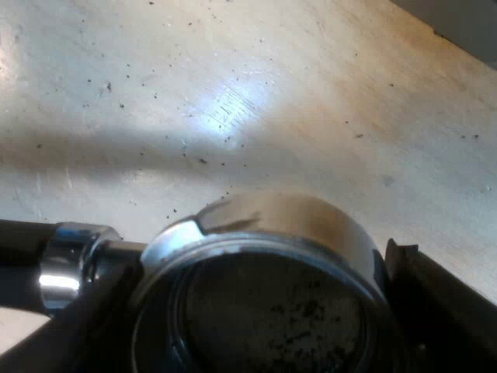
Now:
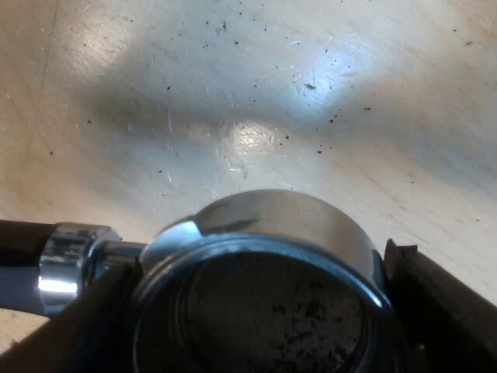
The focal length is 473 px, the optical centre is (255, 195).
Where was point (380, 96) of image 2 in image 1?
[272, 177]
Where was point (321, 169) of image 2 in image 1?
hidden
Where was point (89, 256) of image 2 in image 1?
moved
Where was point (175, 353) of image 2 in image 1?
moved
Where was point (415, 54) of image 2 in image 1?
[307, 140]
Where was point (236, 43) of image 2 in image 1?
[121, 106]
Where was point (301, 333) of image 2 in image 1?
moved
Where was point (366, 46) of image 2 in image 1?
[259, 126]
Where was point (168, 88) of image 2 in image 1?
[40, 146]
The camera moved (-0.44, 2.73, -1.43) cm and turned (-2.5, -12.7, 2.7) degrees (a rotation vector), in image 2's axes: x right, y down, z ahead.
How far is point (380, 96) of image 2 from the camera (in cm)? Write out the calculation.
Match in image 1: (272, 177)
Lens distortion: small
With the camera's turn undone = (272, 177) rotated by (2.5, 12.7, -2.7) degrees = (378, 152)
Shift in y = 152 - 96 = 56 px
Pixels from centre = 152 - 195 = -43 px
Depth = (focal length · move down - pixels from centre · move ahead) / shift = (473 · 2.73 - (-43) · (-1.43)) / 56 = (1291.29 - 61.49) / 56 = 1229.8 / 56 = 22.0 cm
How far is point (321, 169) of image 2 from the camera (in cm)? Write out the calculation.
Match in image 1: hidden, so can't triangulate
Estimated depth ≈ 24.2 cm
